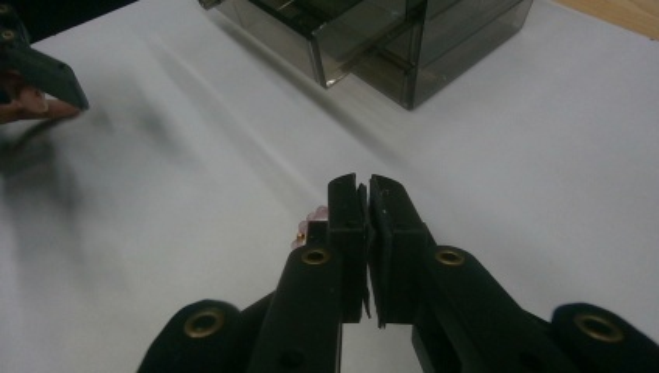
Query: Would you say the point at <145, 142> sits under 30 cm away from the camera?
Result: yes
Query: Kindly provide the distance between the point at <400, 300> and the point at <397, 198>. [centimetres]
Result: 2.6 cm
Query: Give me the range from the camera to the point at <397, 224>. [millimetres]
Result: 76 mm
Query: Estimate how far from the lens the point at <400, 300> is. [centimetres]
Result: 7.7 cm
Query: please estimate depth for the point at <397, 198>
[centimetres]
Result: 8.9 cm
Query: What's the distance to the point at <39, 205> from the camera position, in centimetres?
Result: 23.6 cm
